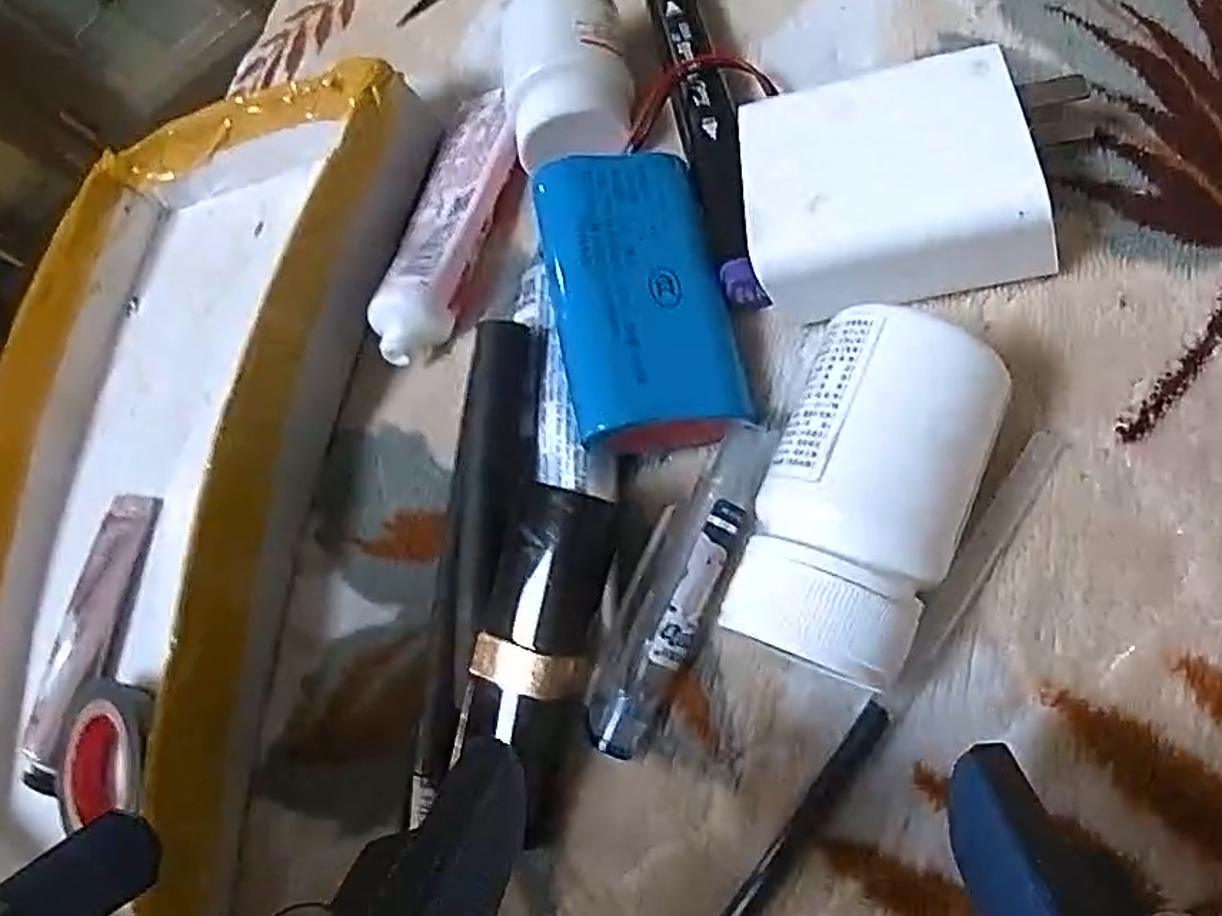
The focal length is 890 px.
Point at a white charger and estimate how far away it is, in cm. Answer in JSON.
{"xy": [898, 186], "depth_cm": 14.6}
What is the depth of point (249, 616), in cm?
20.4
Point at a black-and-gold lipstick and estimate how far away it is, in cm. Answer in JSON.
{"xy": [539, 616], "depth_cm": 15.9}
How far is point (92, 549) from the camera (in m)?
0.26
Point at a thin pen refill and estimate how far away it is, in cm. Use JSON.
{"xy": [783, 859], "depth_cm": 14.6}
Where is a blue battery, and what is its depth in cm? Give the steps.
Location: (635, 300)
Endpoints: (545, 324), (718, 279)
Span in pixels = √((718 - 545)² + (324 - 279)²) = 179 px
Physical span ≈ 3.6 cm
Depth = focal length · physical span / span in pixels = 890 · 3.6 / 179 = 17.9 cm
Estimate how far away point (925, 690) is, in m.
0.14
